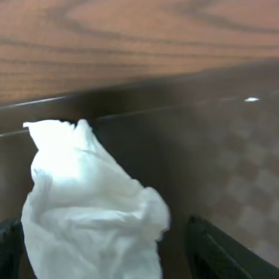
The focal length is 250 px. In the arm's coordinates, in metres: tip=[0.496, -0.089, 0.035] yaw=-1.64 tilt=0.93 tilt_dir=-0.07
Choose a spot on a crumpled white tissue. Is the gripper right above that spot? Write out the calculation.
Crumpled white tissue: pixel (86, 209)
Spot straight below the gripper: (101, 234)
Error right in the image ≈ -0.007 m
Error up in the image ≈ 0.011 m
Image right, in the arm's axes = (cos(yaw), sin(yaw)) = (cos(-1.64), sin(-1.64)) = (-0.069, -0.998)
Image up, in the arm's axes = (-sin(yaw), cos(yaw)) = (0.998, -0.069)
Move = error right × image right + error up × image up = -0.007 × (-0.069, -0.998) + 0.011 × (0.998, -0.069) = (0.011, 0.006) m
Target = tip + move = (0.496, -0.089) + (0.011, 0.006) = (0.507, -0.083) m
Length of the move = √(0.011² + 0.006²) = 0.013 m
Lined up (within 0.02 m)? 0.013 < 0.02, so yes
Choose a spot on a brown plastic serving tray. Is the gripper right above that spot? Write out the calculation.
Brown plastic serving tray: pixel (257, 170)
Spot straight below the gripper: (101, 234)
Error right in the image ≈ 0.093 m
Error up in the image ≈ 0.038 m
Image right, in the arm's axes = (cos(yaw), sin(yaw)) = (cos(-1.64), sin(-1.64)) = (-0.069, -0.998)
Image up, in the arm's axes = (-sin(yaw), cos(yaw)) = (0.998, -0.069)
Move = error right × image right + error up × image up = 0.093 × (-0.069, -0.998) + 0.038 × (0.998, -0.069) = (0.032, -0.095) m
Target = tip + move = (0.496, -0.089) + (0.032, -0.095) = (0.528, -0.184) m
Length of the move = √(0.032² + (-0.095)²) = 0.100 m
Lined up (within 0.02 m)? 0.100 ≥ 0.02, so no
